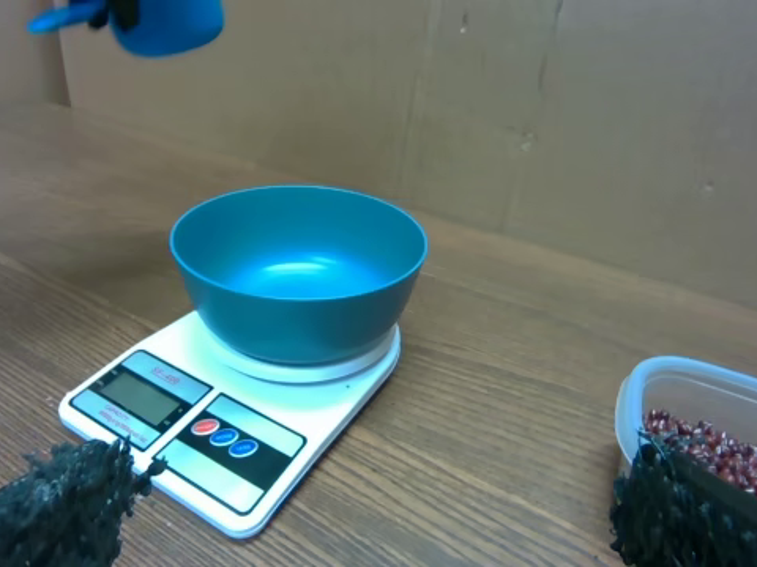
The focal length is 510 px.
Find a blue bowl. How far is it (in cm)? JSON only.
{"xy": [300, 257], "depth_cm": 42.1}
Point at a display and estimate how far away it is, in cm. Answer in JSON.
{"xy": [142, 400], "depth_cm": 31.1}
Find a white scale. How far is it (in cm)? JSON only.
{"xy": [240, 418], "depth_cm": 30.5}
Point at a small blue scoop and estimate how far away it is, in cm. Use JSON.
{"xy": [160, 29], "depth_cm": 34.6}
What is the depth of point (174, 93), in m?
0.799
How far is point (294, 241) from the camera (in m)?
0.419
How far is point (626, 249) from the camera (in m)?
0.574
